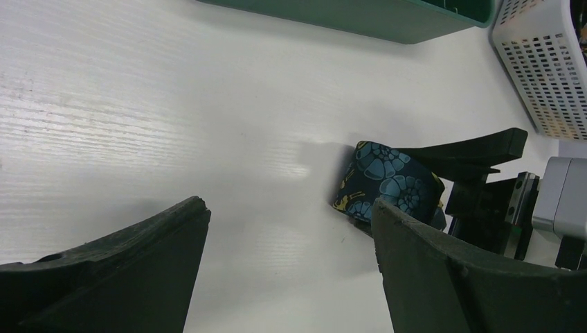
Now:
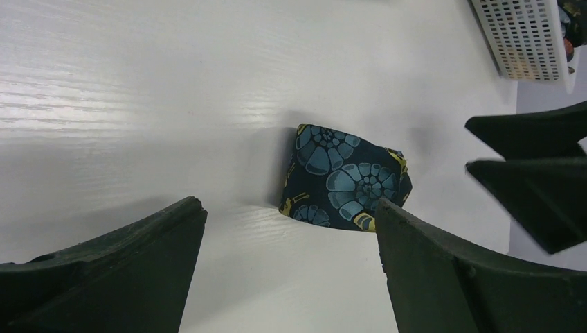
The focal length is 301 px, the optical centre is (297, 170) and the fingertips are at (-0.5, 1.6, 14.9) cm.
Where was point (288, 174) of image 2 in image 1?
[346, 178]
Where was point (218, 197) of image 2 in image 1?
[280, 193]
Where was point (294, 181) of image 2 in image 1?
[352, 183]
